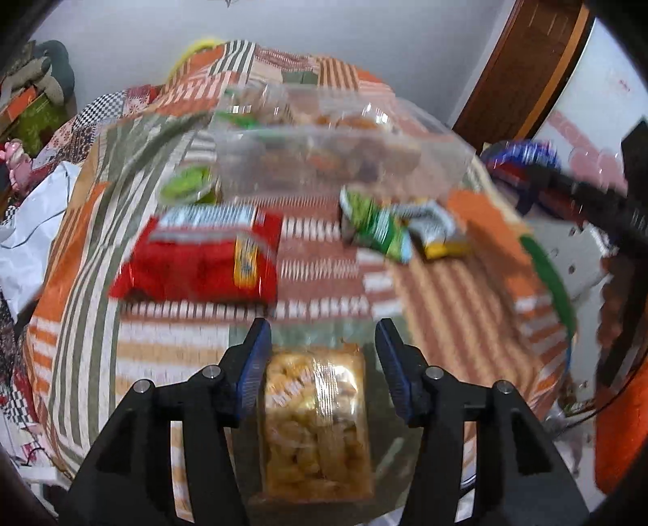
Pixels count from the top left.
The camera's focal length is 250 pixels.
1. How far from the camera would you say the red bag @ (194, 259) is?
5.1 in
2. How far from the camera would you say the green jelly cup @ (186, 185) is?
6.7 in
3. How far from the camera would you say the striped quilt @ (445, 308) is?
6.5 in
